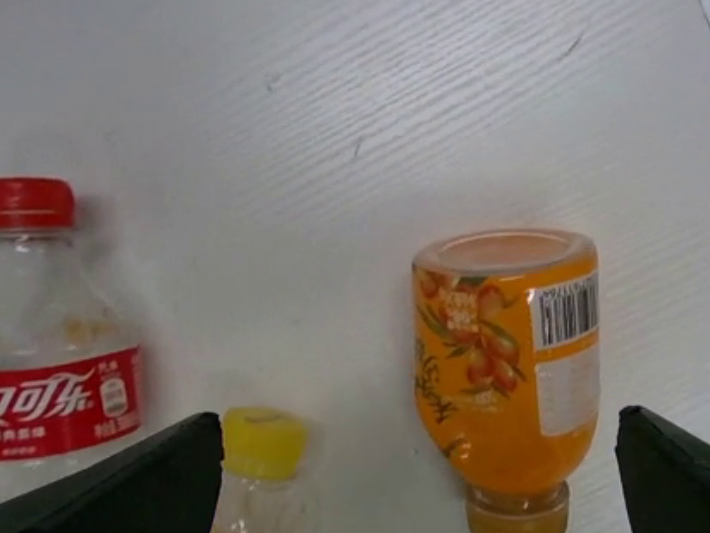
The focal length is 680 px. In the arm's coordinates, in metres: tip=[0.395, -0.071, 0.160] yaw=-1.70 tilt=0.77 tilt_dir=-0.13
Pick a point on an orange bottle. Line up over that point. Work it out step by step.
Orange bottle: at (506, 382)
Spot straight below the gripper: (429, 369)
Gap right in the image ≈ 0.025 m
Gap up in the image ≈ -0.003 m
Image right, in the arm's axes = (cos(yaw), sin(yaw)) = (cos(-1.70), sin(-1.70)) = (-0.129, -0.992)
Image up, in the arm's axes = (-sin(yaw), cos(yaw)) = (0.992, -0.129)
Move = gap right × image right + gap up × image up = 0.025 × (-0.129, -0.992) + (-0.003) × (0.992, -0.129) = (-0.006, -0.024) m
Goal = tip + move = (0.395, -0.071) + (-0.006, -0.024) = (0.389, -0.095) m
Distance to move = √((-0.006)² + (-0.024)²) = 0.025 m
Lined up before moving (within 0.02 m)? 0.025 ≥ 0.02, so no
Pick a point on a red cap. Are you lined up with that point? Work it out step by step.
Red cap: at (11, 202)
Spot straight below the gripper: (429, 369)
Gap right in the image ≈ -0.143 m
Gap up in the image ≈ 0.058 m
Image right, in the arm's axes = (cos(yaw), sin(yaw)) = (cos(-1.70), sin(-1.70)) = (-0.129, -0.992)
Image up, in the arm's axes = (-sin(yaw), cos(yaw)) = (0.992, -0.129)
Move = gap right × image right + gap up × image up = -0.143 × (-0.129, -0.992) + 0.058 × (0.992, -0.129) = (0.076, 0.134) m
Goal = tip + move = (0.395, -0.071) + (0.076, 0.134) = (0.471, 0.063) m
Distance to move = √(0.076² + 0.134²) = 0.154 m
Lined up (within 0.02 m)? 0.154 ≥ 0.02, so no
